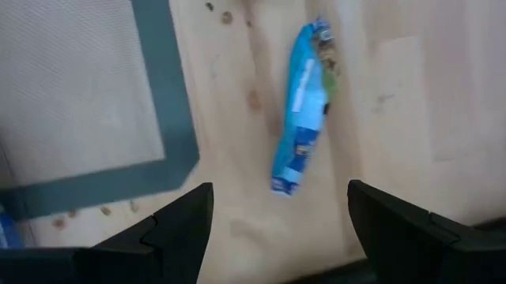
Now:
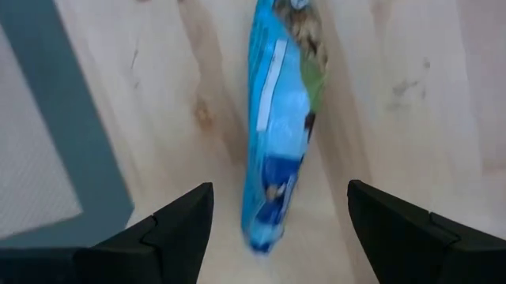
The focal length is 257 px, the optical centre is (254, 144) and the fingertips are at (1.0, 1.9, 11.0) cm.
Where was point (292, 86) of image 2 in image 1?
[315, 87]
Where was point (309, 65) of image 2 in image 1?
[327, 76]
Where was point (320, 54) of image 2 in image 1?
[335, 70]
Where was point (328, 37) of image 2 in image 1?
[340, 60]
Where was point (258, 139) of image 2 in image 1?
[292, 117]
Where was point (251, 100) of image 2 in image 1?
[289, 93]
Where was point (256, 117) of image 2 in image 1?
[292, 104]
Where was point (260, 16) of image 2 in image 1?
[300, 43]
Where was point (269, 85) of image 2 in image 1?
[301, 85]
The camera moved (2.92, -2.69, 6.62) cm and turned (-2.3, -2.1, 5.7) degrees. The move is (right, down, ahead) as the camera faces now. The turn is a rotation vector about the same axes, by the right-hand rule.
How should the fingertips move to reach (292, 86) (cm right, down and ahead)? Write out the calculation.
In image 1: (315, 87)
Lens distortion: small
With the camera's turn undone = (315, 87) rotated by (2.3, 2.1, -5.7) degrees = (319, 69)
Shift in x = 319 - 292 = 27 px
Pixels from centre = 319 - 254 = 65 px
Depth = (focal length * move right - pixels from centre * move ahead) / shift = (257 * 2.92 - 65 * 6.62) / 27 = (750.44 - 430.3) / 27 = 320.14 / 27 = 11.9 cm
Right of the camera = (x - centre x) * depth / focal length = (292 - 254) * 11.9 / 257 = 1.8 cm
Down from the camera = (y - centre y) * depth / focal length = (86 - 144) * 11.9 / 257 = -2.7 cm
Offset = (right, down, depth) - fingertips = (1.8, -2.7, 11.9) - (1.0, 1.9, 11.0) = (0.8, -4.6, 0.9) cm
Is that point where the fingertips would close? no
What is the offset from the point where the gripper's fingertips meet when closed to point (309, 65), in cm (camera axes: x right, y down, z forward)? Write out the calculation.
In image 1: (327, 76)
Lens distortion: small
With the camera's turn undone = (327, 76) rotated by (2.3, 2.1, -5.7) degrees = (330, 56)
Shift in x = 330 - 309 = 21 px
Pixels from centre = 330 - 254 = 76 px
Depth = (focal length * move right - pixels from centre * move ahead) / shift = (257 * 2.92 - 76 * 6.62) / 21 = (750.44 - 503.12) / 21 = 247.32 / 21 = 11.8 cm
Right of the camera = (x - centre x) * depth / focal length = (309 - 254) * 11.8 / 257 = 2.5 cm
Down from the camera = (y - centre y) * depth / focal length = (65 - 144) * 11.8 / 257 = -3.6 cm
Offset = (right, down, depth) - fingertips = (2.5, -3.6, 11.8) - (1.0, 1.9, 11.0) = (1.5, -5.5, 0.8) cm
Is that point where the fingertips would close? no
